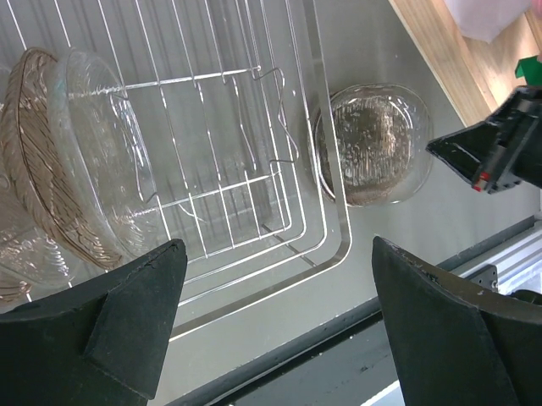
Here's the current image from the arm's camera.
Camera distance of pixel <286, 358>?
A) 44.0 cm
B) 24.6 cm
A

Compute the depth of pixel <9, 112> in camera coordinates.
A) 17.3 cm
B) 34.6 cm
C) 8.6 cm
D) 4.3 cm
A

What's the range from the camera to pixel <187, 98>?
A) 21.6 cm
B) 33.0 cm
B

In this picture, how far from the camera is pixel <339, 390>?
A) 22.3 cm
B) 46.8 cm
B

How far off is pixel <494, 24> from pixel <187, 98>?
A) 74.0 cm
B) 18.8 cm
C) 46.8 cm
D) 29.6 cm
C

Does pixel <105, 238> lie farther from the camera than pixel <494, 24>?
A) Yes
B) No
B

